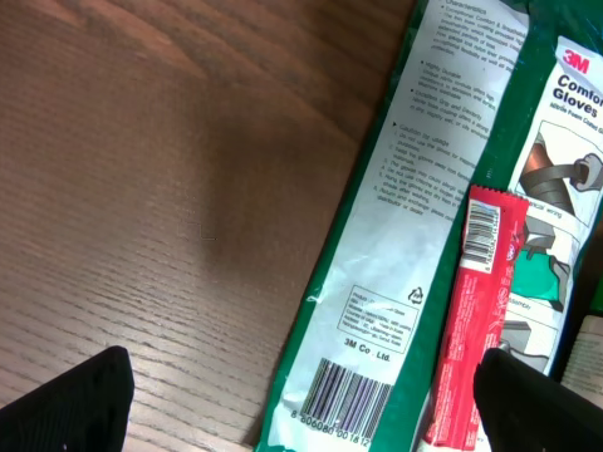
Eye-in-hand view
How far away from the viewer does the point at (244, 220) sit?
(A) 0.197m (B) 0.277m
A

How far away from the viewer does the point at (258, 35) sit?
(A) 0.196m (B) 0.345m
A

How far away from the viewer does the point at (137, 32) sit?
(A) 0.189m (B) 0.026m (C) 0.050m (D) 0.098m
A

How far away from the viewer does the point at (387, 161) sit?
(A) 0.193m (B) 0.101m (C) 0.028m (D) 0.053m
A

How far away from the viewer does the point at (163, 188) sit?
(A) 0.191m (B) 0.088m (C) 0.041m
A

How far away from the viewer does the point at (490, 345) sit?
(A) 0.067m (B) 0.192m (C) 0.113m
B

